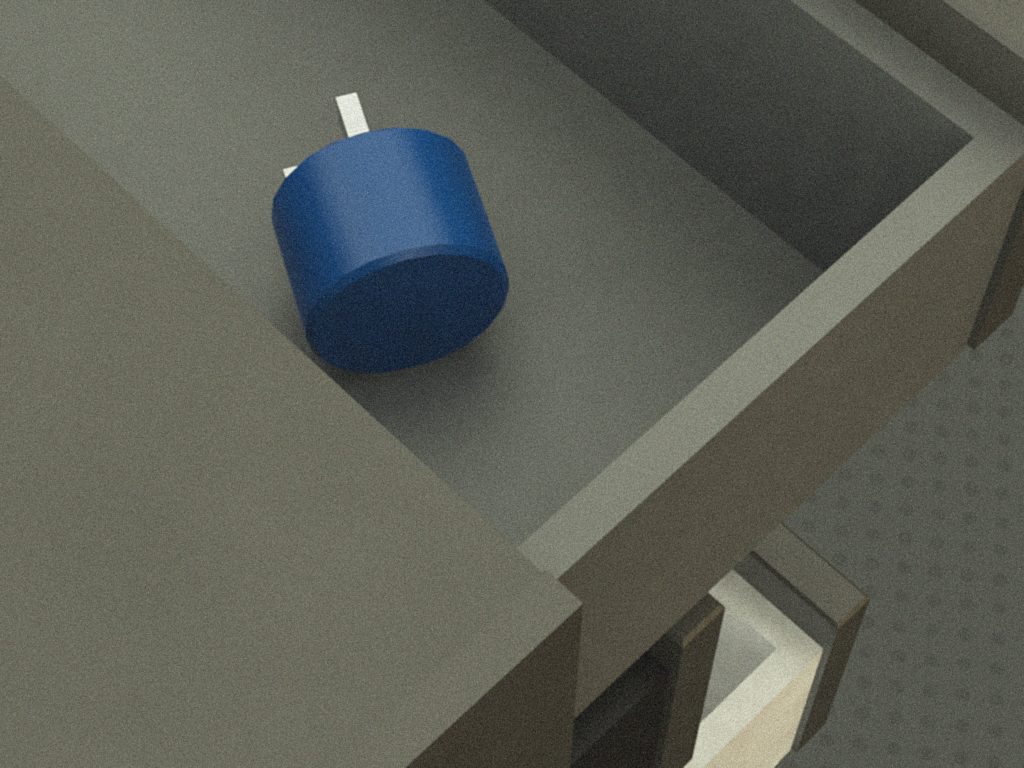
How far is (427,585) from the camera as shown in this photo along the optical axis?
0.306m

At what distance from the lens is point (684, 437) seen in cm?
34.6

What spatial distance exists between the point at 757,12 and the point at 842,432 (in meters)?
0.079

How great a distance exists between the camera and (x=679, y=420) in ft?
1.141

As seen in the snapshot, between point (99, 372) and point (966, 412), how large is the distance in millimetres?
607

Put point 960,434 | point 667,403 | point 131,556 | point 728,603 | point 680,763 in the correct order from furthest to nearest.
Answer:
point 960,434 > point 728,603 > point 680,763 > point 667,403 > point 131,556

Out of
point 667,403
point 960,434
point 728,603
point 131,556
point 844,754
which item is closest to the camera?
point 131,556

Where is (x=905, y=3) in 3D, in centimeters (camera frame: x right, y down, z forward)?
(6.8, -6.6, 37.9)

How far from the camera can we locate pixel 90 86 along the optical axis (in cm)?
46.5

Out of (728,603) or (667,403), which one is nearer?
(667,403)

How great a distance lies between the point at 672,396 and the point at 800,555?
4.59 inches

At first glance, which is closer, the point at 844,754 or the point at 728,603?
the point at 728,603

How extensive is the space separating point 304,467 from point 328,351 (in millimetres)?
102

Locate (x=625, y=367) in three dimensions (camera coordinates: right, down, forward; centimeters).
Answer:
(2.2, -0.3, 43.1)

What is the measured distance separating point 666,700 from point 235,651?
0.525 ft

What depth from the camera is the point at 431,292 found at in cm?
40.8

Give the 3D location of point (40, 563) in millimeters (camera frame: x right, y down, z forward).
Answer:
(-66, 25, 308)

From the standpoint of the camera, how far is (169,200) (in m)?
0.451

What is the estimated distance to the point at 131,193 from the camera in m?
0.451

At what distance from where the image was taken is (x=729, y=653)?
22.13 inches

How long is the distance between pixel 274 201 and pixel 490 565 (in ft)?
0.431

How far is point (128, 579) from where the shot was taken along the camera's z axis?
30.6 centimetres

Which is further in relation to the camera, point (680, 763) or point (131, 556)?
point (680, 763)
